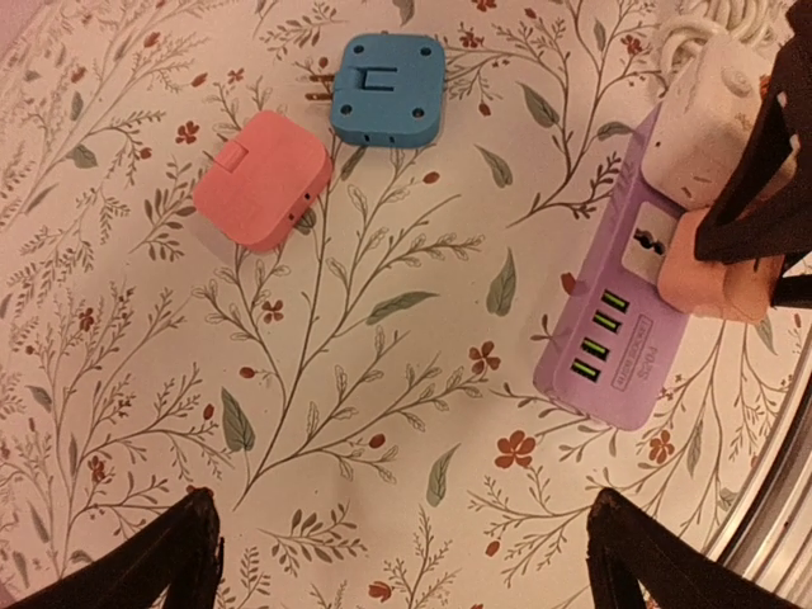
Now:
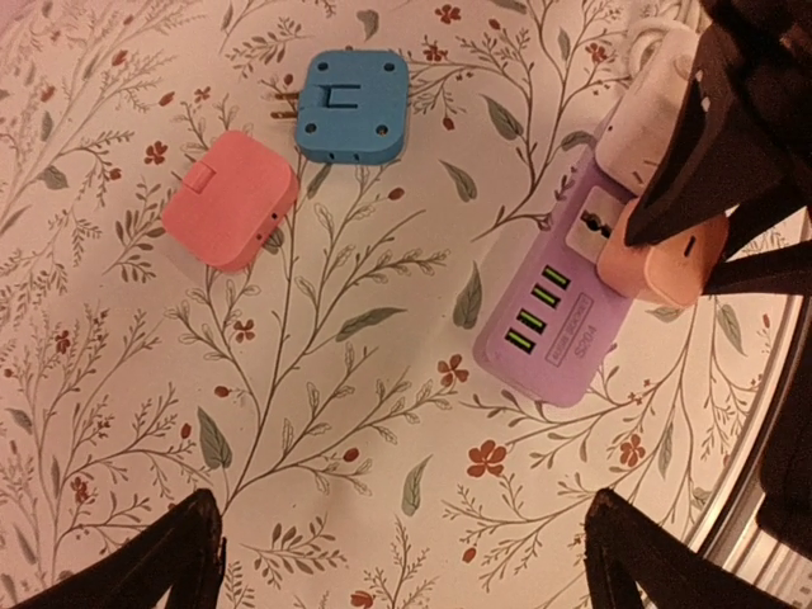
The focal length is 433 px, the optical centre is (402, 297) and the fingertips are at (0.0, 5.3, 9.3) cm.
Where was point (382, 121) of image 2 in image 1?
[418, 104]
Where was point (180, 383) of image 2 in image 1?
[205, 363]
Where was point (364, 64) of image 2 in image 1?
[401, 48]
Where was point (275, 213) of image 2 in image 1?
[308, 194]
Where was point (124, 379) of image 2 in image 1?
[148, 358]
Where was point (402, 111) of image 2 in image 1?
[439, 95]
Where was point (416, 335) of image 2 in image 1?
[448, 321]
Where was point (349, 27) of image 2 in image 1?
[385, 12]
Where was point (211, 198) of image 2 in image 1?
[243, 177]
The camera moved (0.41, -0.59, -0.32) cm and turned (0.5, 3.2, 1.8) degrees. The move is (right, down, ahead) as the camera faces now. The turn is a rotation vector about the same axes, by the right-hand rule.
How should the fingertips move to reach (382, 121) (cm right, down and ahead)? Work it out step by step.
Match in image 1: (418, 104)
Lens distortion: too large to triangulate
Depth by eye ≈ 20.2 cm
Right of the camera ≈ -1.0 cm
Down from the camera ≈ -8.7 cm
From the fingertips = (right, down, depth) − fingertips = (-1.0, -8.7, 20.2) − (0.0, 5.3, 9.3) = (-1.0, -14.0, 10.9) cm
Is that point where the fingertips would close? no
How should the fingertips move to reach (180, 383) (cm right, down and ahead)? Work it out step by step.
Match in image 1: (205, 363)
Lens distortion: too large to triangulate
Depth by eye ≈ 20.2 cm
Right of the camera ≈ -11.5 cm
Down from the camera ≈ 4.5 cm
From the fingertips = (right, down, depth) − fingertips = (-11.5, 4.5, 20.2) − (0.0, 5.3, 9.3) = (-11.5, -0.8, 10.9) cm
Is that point where the fingertips would close? no
